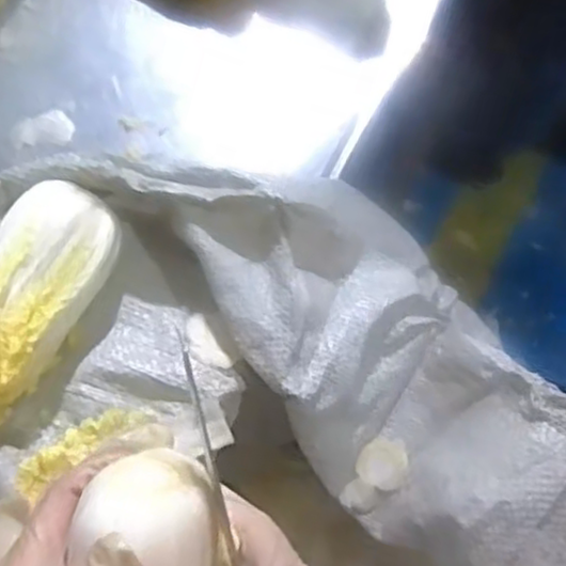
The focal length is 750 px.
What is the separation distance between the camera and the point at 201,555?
0.330 metres

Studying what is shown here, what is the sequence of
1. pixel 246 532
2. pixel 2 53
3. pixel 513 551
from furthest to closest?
pixel 2 53 > pixel 513 551 > pixel 246 532

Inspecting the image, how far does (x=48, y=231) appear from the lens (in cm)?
49.0

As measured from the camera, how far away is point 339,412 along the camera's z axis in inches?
21.06

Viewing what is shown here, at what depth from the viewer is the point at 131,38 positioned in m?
0.598

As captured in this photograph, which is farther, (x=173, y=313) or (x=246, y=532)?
(x=173, y=313)

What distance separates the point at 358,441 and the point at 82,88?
0.344 m

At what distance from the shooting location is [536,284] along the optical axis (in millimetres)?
1284

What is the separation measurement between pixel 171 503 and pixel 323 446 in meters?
0.230

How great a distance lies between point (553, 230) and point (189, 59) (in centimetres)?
89.5

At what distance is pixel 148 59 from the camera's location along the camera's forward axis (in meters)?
0.594

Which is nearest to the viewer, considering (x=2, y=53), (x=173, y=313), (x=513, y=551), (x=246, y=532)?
(x=246, y=532)

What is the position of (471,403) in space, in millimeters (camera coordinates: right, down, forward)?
(135, 85, 539)

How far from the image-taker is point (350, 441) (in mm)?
558

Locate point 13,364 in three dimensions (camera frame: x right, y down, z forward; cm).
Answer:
(-16.6, 4.9, 47.9)

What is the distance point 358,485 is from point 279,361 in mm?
138

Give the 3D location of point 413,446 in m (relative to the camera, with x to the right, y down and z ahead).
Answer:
(0.098, 0.121, 0.567)

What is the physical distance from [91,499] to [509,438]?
0.300 m

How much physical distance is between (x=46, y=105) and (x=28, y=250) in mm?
152

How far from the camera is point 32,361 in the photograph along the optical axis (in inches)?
19.38

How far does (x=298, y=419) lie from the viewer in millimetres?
517

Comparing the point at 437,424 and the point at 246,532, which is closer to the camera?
the point at 246,532
